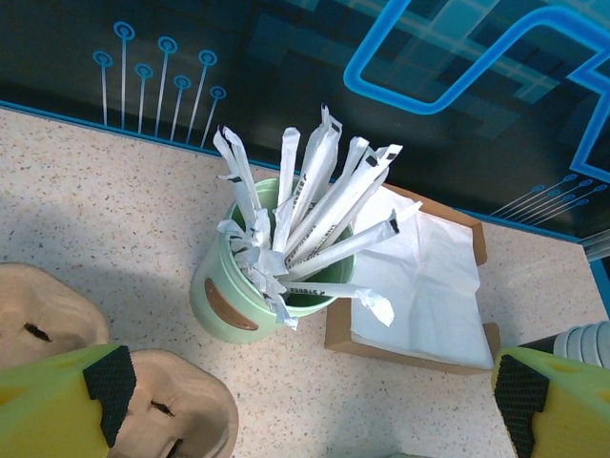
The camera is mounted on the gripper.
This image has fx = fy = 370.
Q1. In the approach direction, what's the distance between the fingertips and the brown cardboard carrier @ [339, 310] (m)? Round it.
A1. 0.25 m

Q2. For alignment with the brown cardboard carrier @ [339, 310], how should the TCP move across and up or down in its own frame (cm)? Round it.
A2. 3 cm right and 19 cm down

